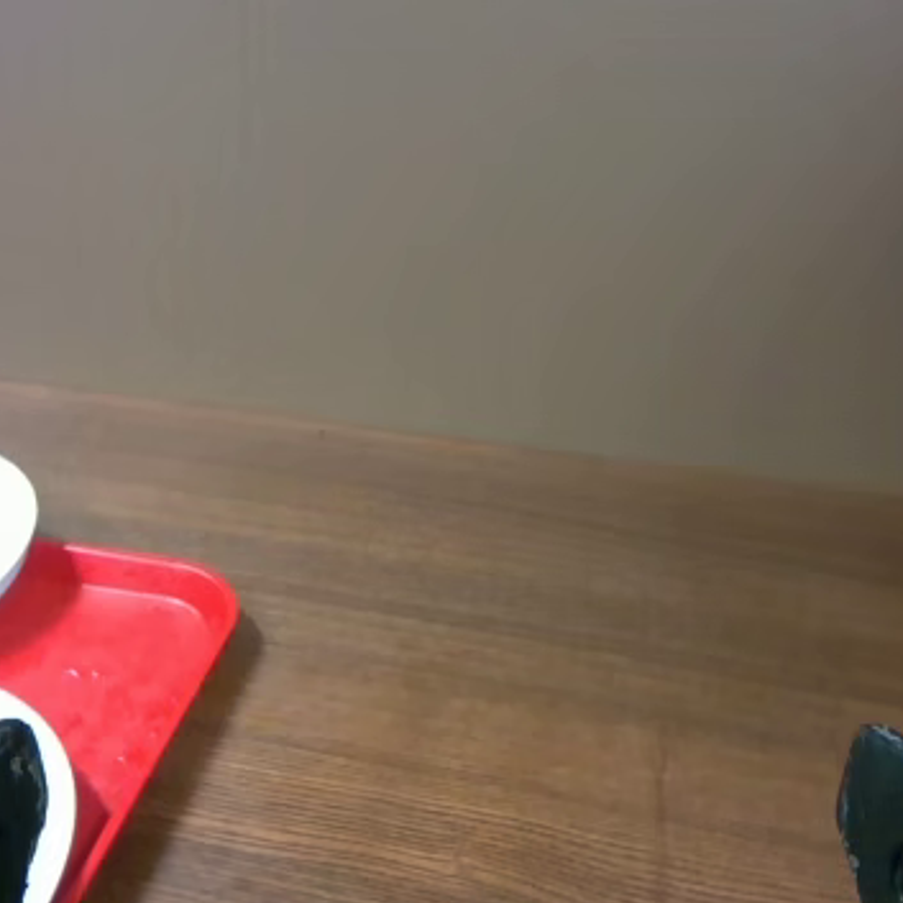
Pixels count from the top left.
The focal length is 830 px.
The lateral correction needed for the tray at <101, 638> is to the left.
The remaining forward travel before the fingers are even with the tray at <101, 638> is 0.24 m.
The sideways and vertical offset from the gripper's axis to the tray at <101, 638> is 0.16 m to the left and 0.16 m down.
